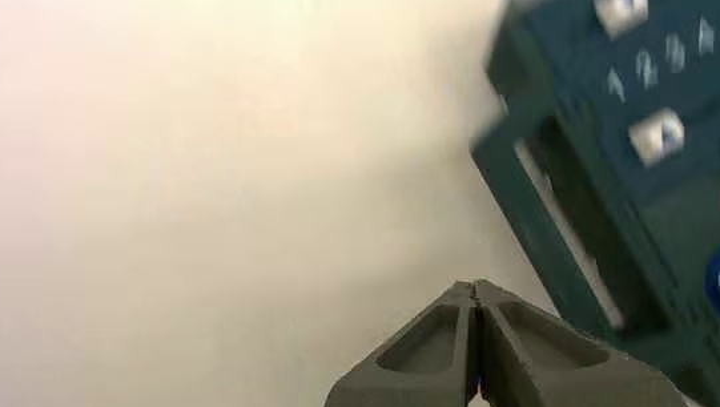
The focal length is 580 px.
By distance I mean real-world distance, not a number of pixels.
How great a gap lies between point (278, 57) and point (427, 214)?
0.127 meters

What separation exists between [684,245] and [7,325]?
1.195 feet

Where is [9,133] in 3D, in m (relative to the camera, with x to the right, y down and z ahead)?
(-0.199, -0.040, 0.358)

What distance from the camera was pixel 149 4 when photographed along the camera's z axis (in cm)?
35.3

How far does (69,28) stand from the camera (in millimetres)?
355

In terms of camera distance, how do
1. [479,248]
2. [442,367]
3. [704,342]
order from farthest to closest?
[479,248]
[704,342]
[442,367]

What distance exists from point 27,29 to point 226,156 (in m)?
0.136

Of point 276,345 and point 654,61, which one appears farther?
point 276,345

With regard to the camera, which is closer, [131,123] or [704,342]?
[704,342]

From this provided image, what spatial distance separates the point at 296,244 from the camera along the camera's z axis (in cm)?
34.0

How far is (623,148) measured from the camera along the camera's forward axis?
23.4 centimetres

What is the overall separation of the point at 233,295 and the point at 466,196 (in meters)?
0.146

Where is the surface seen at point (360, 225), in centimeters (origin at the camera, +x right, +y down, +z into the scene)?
(0.1, 1.3, 33.7)

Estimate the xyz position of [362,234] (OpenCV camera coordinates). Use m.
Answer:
(0.003, 0.018, 0.336)

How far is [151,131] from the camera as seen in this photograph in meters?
0.352

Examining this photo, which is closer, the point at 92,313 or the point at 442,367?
the point at 442,367

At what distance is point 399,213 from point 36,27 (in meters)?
0.236

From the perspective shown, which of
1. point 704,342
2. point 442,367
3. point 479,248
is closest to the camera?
point 442,367

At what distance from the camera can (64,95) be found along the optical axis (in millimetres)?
355

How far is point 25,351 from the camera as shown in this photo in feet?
1.164

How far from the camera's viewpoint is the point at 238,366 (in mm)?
341

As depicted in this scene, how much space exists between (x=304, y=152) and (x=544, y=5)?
160mm

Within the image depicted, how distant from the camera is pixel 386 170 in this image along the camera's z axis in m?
0.336
